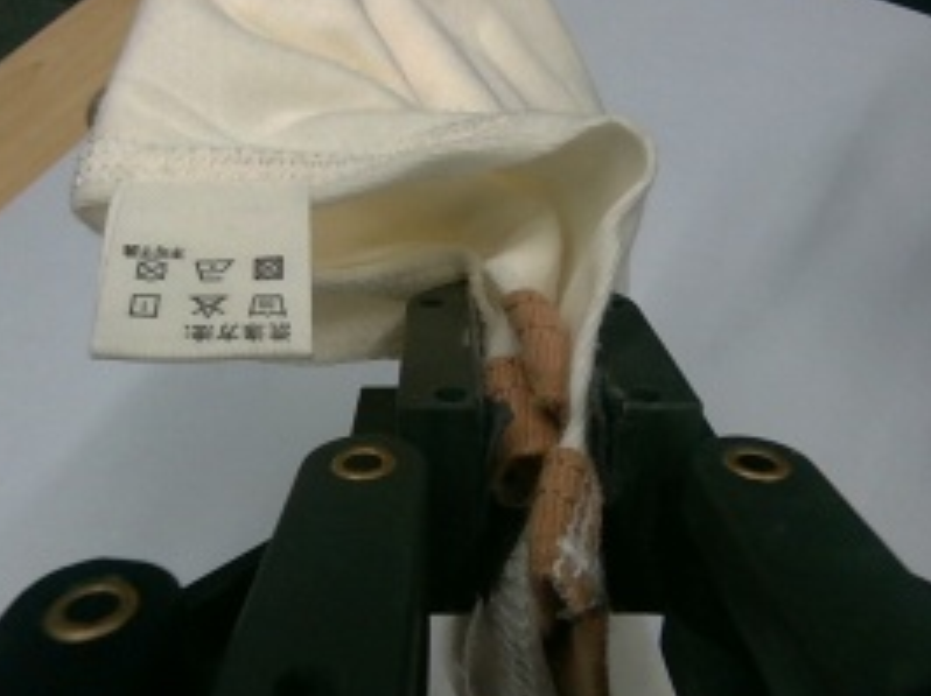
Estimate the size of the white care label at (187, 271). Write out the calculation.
Physical span ≈ 2.5 cm
Edge pixels: (103, 271), (309, 271)
Span in the image = 309 - 103 = 206 px
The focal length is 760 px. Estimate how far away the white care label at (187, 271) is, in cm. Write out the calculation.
Distance = focal length × physical span / span in the image = 760 × 2.5 / 206 = 9.2 cm
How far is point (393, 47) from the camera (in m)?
0.11
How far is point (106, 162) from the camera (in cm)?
9.7
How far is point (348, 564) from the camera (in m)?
0.06
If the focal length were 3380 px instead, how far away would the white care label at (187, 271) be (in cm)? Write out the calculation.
Distance = focal length × physical span / span in the image = 3380 × 2.5 / 206 = 41.0 cm
